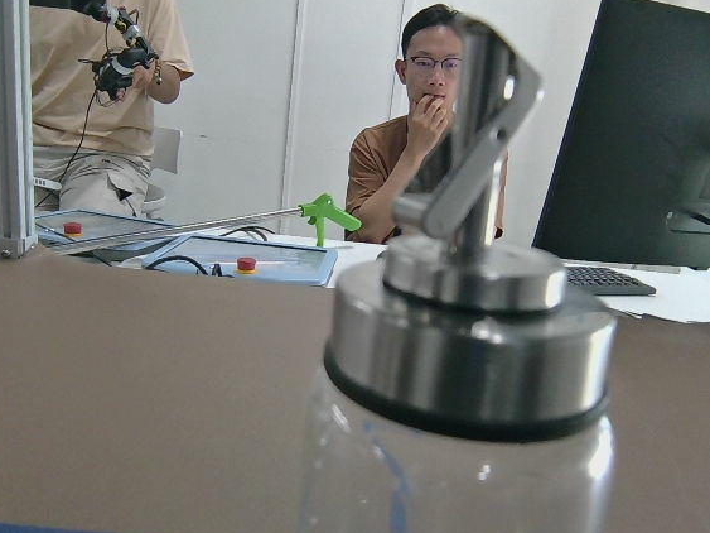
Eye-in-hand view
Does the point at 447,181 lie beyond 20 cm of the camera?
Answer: no
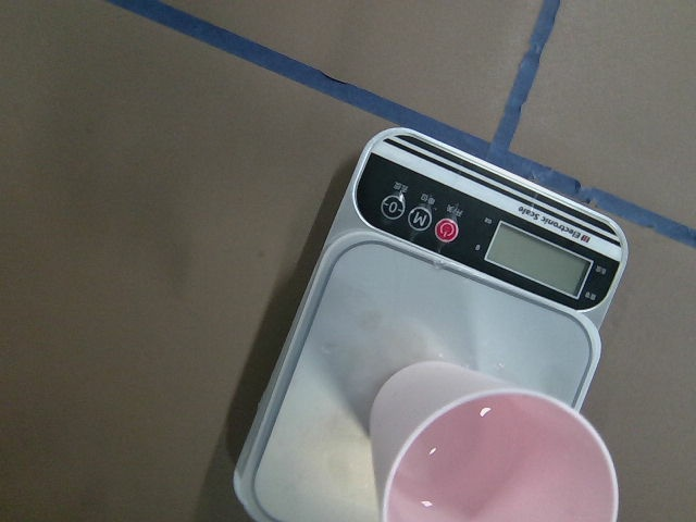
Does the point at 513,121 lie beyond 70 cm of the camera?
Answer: no
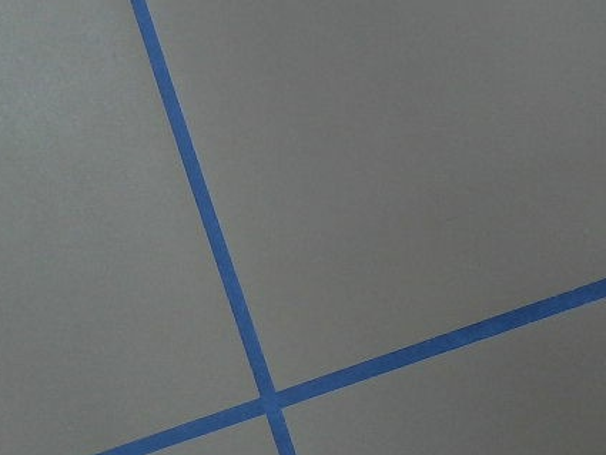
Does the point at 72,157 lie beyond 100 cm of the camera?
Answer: no
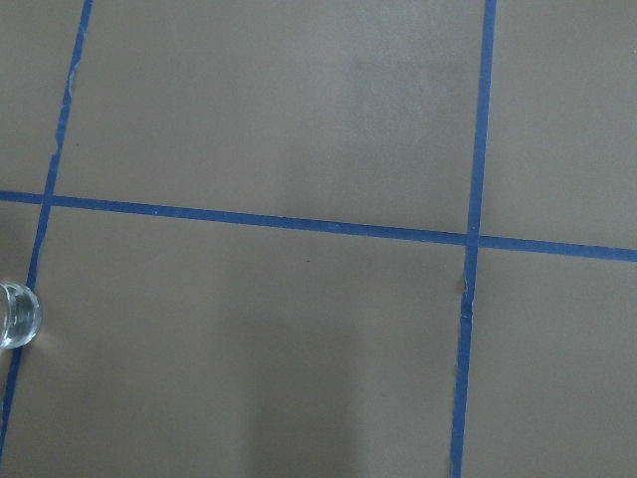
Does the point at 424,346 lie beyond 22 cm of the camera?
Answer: yes
